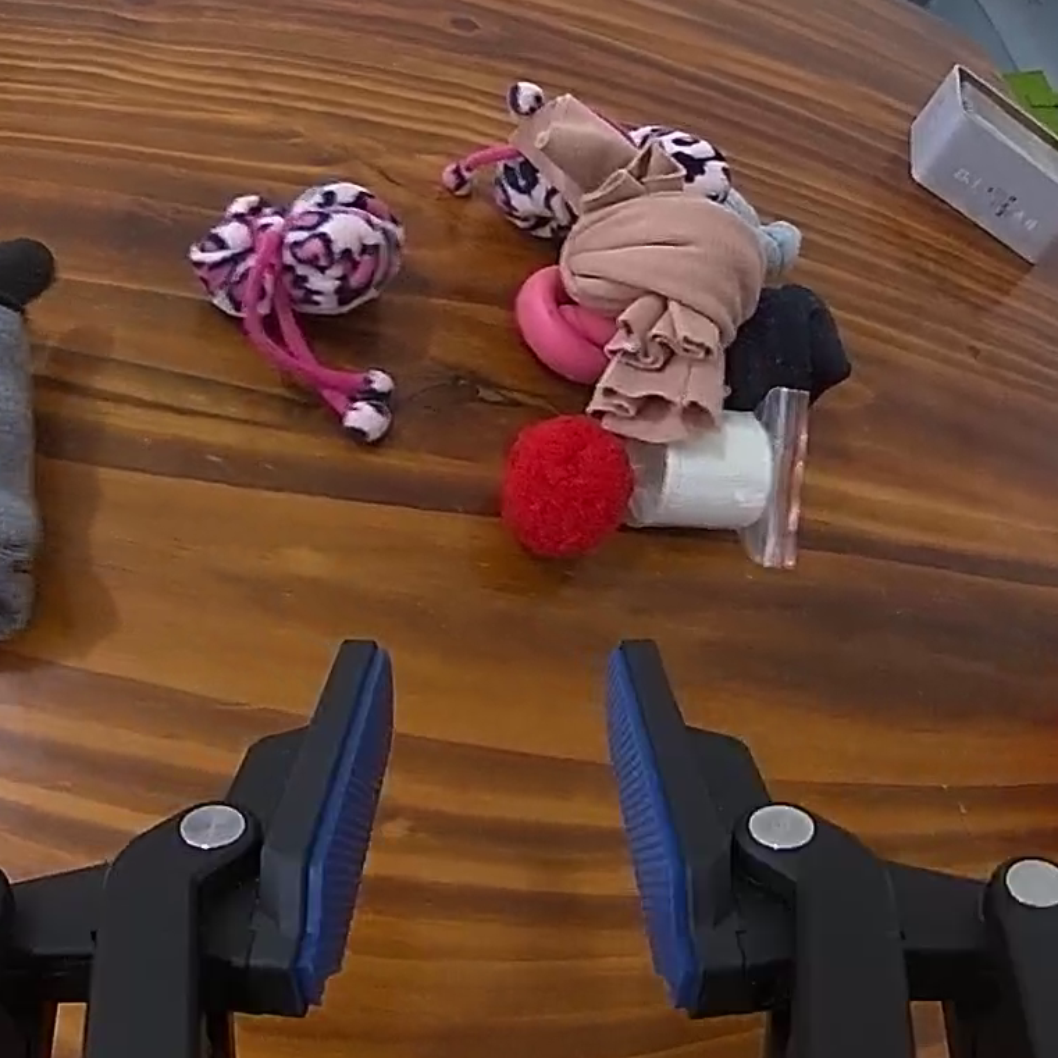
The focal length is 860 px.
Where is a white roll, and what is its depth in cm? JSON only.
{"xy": [712, 478], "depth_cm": 25.7}
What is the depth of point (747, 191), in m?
0.399
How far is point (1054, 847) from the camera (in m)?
0.256
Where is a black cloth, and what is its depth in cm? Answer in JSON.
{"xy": [790, 341], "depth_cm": 27.9}
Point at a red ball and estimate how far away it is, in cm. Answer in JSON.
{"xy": [566, 485], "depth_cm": 23.9}
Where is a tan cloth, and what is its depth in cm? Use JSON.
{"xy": [674, 266], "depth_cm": 24.8}
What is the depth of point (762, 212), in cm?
39.4
